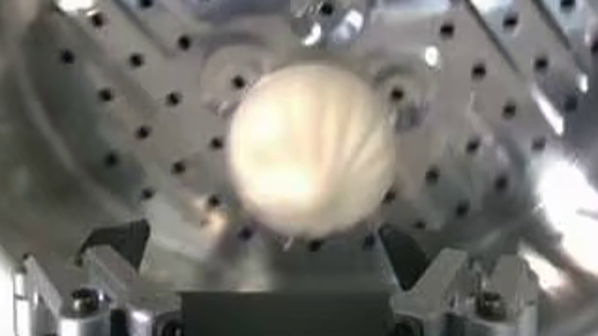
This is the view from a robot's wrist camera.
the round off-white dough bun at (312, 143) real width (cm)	6.9
